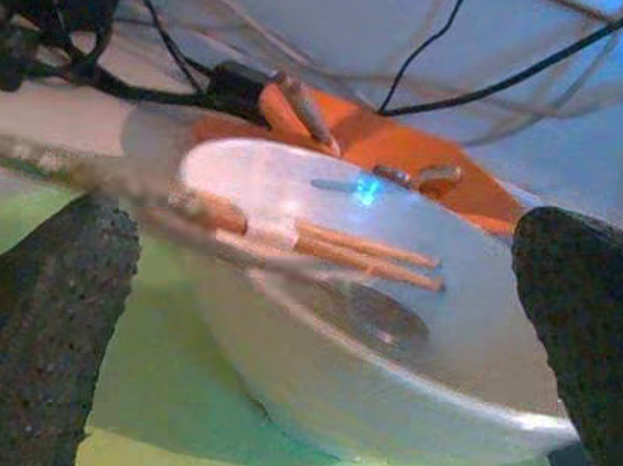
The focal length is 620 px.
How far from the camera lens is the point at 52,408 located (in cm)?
7.1

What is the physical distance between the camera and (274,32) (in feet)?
1.93

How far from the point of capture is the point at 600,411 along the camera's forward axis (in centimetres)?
8.1

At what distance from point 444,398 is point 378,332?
0.408ft

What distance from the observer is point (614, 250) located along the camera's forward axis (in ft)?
0.28

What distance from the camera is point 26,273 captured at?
0.238ft

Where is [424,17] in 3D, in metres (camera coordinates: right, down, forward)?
(0.101, -0.194, 0.547)

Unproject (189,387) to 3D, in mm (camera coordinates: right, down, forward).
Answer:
(-44, 55, 223)

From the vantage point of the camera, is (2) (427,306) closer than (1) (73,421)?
No

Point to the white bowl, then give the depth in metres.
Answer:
(387, 366), 0.142 metres

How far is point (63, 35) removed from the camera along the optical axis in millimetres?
465

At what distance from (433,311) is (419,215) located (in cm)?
4.7

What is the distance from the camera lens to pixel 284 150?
28.0cm

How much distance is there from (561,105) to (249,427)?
0.45 meters

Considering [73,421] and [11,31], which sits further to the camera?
[11,31]

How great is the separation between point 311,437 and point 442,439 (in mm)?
60

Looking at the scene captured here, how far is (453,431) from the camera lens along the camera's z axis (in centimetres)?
15.0

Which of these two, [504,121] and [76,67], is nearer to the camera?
[76,67]
